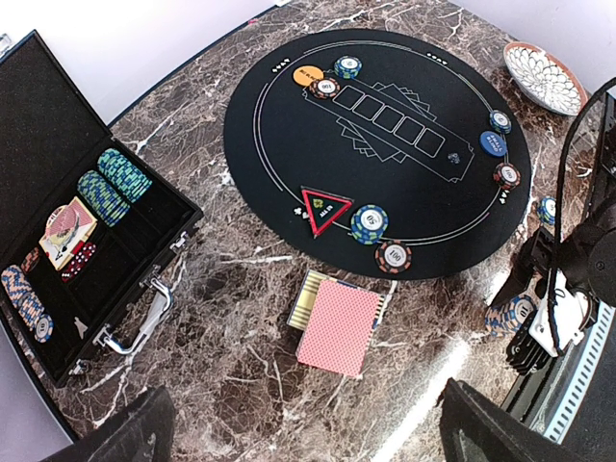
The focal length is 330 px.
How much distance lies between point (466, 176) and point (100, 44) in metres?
0.58

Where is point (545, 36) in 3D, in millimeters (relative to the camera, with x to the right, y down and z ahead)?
(594, -474, 543)

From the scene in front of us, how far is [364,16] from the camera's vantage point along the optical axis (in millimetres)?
573

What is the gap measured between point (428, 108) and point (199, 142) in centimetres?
35.5

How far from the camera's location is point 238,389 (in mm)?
332

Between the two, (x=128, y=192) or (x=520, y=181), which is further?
(x=520, y=181)

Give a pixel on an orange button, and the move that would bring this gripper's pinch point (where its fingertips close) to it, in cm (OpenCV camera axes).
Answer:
[308, 73], offset (1.2, -31.2, 40.3)

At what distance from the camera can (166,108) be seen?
1.589ft

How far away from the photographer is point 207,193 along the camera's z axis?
422 millimetres

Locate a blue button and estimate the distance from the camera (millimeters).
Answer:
(493, 142), 439 millimeters

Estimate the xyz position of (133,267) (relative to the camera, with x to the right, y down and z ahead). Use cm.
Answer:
(-20.5, 4.3, 37.1)

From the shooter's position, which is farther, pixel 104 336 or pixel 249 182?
pixel 249 182

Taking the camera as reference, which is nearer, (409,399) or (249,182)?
(409,399)

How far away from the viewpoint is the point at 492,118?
452 mm

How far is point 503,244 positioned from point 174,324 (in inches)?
16.99

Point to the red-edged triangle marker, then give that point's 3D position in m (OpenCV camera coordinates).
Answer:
(325,205), at (0.032, -0.033, 0.406)

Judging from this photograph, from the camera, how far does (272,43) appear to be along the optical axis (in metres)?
0.54

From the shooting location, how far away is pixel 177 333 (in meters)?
0.35

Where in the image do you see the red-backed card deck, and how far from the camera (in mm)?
[340,325], 322 mm

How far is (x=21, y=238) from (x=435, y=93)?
0.69m

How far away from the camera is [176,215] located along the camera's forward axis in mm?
387
